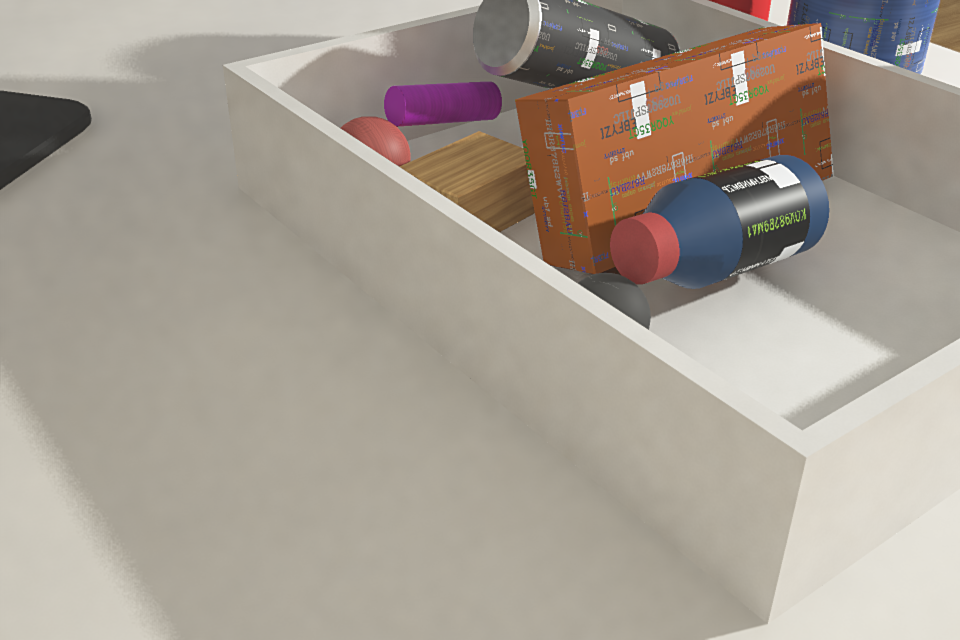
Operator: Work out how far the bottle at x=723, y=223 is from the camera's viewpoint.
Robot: Approx. 47.6 cm
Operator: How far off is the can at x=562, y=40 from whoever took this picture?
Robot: Approx. 59.4 cm
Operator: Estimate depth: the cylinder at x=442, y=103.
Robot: Approx. 61.3 cm
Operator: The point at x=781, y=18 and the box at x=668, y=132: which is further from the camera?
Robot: The point at x=781, y=18
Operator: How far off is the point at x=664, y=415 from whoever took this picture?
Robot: Approx. 37.6 cm
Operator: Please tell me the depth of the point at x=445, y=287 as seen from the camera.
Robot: Approx. 47.2 cm
